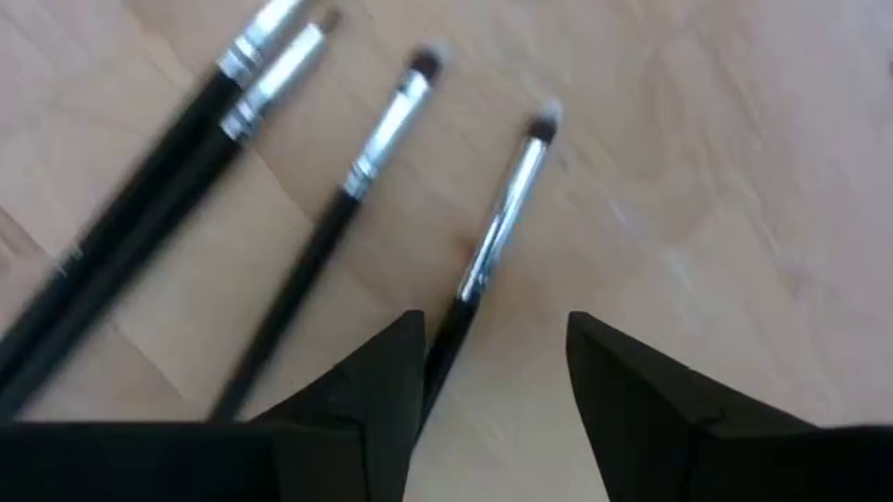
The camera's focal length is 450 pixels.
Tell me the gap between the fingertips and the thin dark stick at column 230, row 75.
about 7.8 cm

